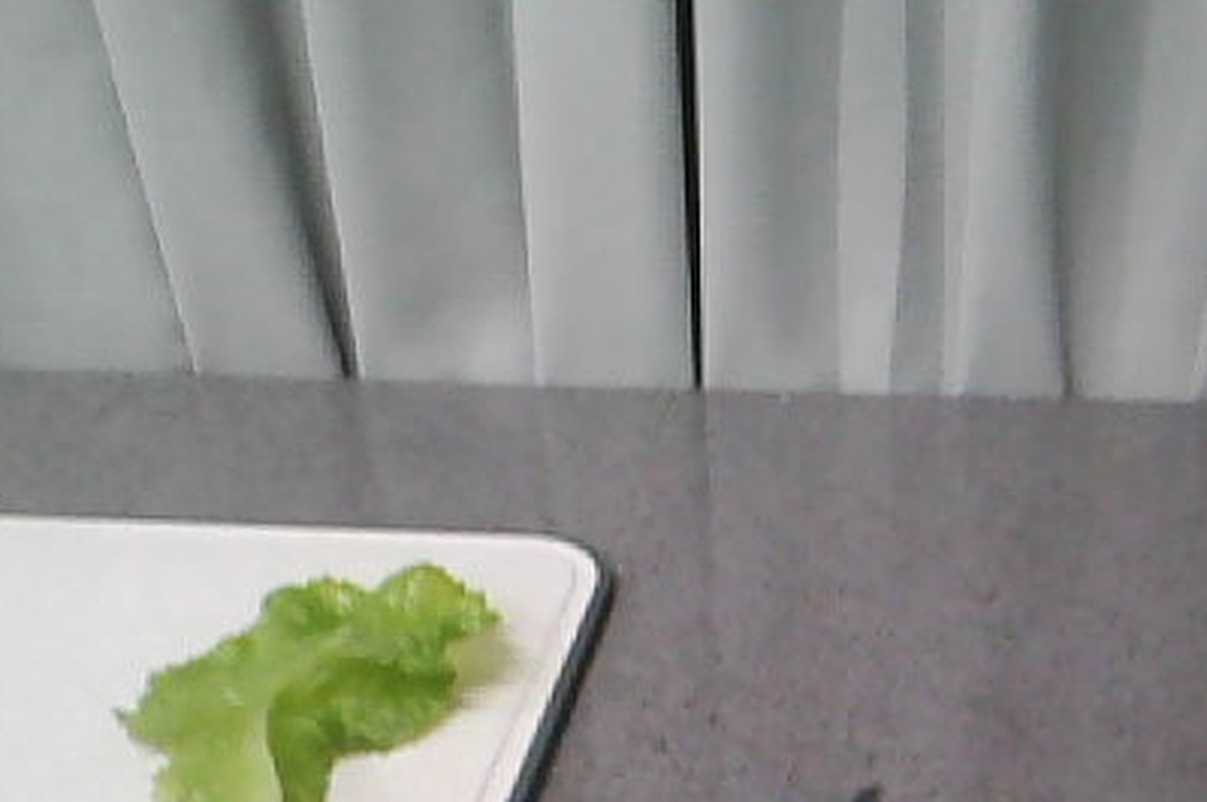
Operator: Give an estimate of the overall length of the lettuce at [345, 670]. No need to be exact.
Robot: 0.13 metres.
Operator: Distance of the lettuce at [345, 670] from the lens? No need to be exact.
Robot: 0.53 metres.
